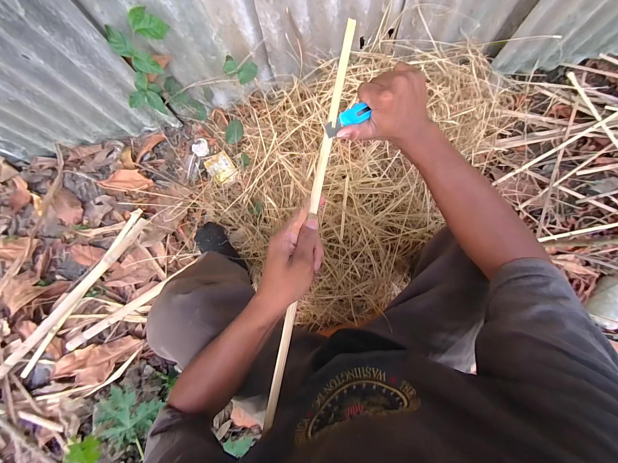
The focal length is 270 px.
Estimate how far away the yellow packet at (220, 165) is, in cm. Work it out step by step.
Edge pixels: (212, 155), (230, 183)
Physical size ≈ 10.9 cm
Size in the image = √((230 − 212)² + (183 − 155)²) = 33 px
Distance from the camera = focal length × physical size ÷ size in the image = 270 × 10.9 ÷ 33 = 89.2 cm
